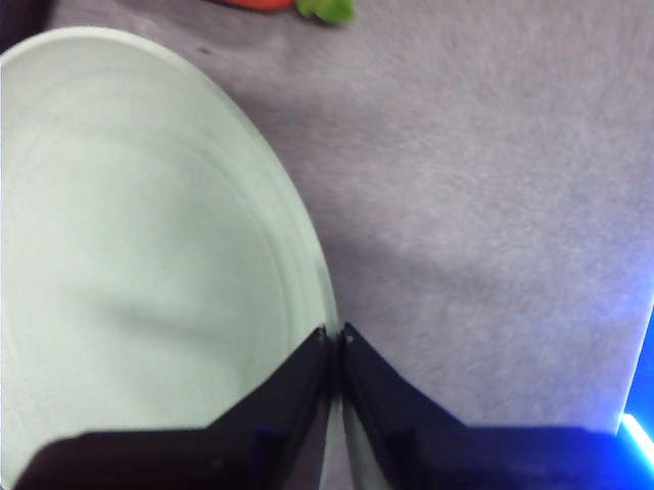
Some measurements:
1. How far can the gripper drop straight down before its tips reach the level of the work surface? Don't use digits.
ten centimetres
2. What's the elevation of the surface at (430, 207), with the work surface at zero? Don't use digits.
zero centimetres
